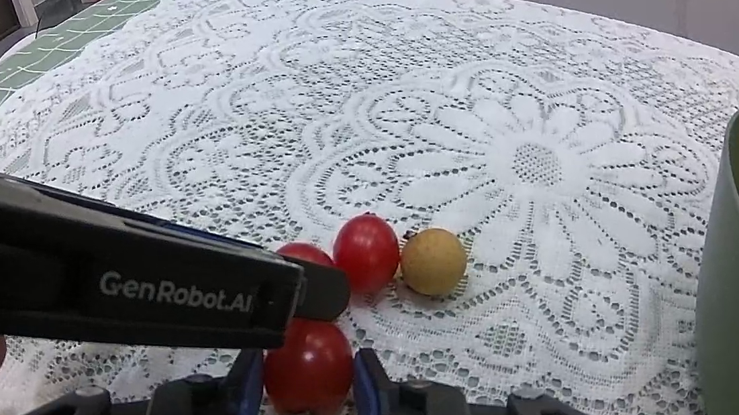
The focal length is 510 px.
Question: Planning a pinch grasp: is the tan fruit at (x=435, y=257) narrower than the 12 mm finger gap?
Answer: No.

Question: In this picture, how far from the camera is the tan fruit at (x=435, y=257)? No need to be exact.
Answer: Somewhere near 18 cm.

